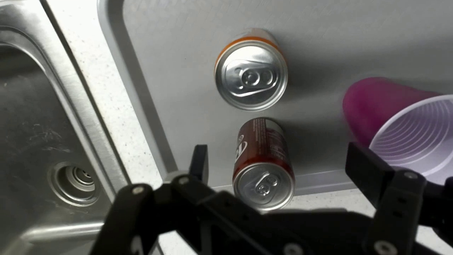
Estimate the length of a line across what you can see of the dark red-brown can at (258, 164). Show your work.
True size ≈ 5.1 cm
Edges: (234, 164), (291, 164)
Size in pixels = 291 − 234 = 57 px
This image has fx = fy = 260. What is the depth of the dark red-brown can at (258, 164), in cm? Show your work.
Distance = focal length × true size ÷ size in pixels = 260 × 5.1 ÷ 57 = 23.3 cm
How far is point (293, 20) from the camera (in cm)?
26.5
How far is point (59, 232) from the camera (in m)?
0.584
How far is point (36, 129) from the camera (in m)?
0.506
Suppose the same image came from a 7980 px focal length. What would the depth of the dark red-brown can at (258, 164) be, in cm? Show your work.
Distance = focal length × true size ÷ size in pixels = 7980 × 5.1 ÷ 57 = 714.0 cm
